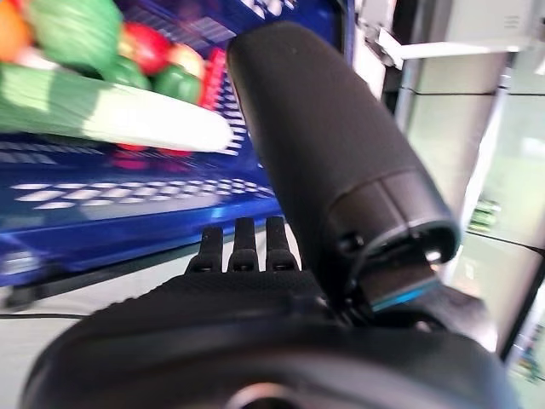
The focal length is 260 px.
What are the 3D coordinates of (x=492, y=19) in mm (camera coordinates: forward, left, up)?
(1035, -906, 728)

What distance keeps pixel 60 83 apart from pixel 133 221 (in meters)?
0.19

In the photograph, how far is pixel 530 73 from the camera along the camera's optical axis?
4.105 feet

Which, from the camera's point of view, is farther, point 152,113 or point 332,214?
point 152,113

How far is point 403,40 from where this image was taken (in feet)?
4.24

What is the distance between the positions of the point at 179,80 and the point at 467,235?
75.62 inches

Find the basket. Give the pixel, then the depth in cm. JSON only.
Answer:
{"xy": [128, 204], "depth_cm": 20.4}

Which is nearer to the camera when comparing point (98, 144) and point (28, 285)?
point (28, 285)

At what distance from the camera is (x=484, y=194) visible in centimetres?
151.3

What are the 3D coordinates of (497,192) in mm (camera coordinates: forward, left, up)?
(1470, -1299, 32)

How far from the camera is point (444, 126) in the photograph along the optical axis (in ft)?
5.13

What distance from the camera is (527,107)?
1.30 m

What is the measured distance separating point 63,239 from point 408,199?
0.17 meters

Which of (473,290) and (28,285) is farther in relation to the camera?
(473,290)

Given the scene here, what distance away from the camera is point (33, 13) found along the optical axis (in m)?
0.26

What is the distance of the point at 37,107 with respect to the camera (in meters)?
0.25

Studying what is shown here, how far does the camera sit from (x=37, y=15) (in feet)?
0.85

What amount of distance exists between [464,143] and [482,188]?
0.28 m
